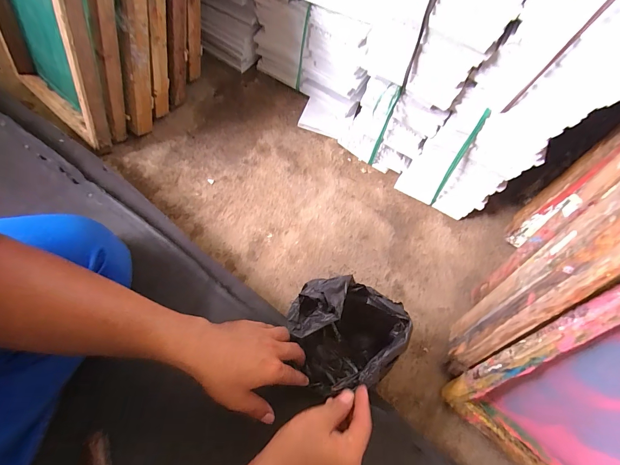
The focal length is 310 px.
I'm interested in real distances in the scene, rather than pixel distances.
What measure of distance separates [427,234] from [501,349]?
0.822 feet

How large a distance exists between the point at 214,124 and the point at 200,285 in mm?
391

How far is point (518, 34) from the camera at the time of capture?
372 mm

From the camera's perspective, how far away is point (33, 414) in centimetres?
37.7

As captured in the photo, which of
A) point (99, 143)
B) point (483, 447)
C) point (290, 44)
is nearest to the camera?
point (483, 447)

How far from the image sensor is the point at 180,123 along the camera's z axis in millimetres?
704

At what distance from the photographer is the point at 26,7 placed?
20.95 inches

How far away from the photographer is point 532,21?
356 millimetres

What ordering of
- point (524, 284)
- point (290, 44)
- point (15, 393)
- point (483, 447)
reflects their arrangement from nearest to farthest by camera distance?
point (15, 393) < point (524, 284) < point (483, 447) < point (290, 44)

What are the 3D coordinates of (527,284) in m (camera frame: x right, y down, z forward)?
(0.303, 0.072, 0.432)

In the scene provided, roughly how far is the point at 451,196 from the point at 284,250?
0.359m

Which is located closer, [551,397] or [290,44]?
[551,397]

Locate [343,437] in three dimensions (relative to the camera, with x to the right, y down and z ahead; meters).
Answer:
(0.036, 0.220, 0.332)

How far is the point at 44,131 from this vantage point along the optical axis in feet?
1.885

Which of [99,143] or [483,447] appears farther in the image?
[99,143]

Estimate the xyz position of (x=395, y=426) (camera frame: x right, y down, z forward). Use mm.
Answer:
(118, 267, 427)

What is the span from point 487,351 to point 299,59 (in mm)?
675

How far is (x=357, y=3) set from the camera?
1.679 ft

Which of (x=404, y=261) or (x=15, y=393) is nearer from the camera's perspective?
(x=15, y=393)

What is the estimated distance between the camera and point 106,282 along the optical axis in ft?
1.134

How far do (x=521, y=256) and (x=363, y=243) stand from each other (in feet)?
0.871

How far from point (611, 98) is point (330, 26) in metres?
0.440

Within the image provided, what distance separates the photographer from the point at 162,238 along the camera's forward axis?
524 millimetres
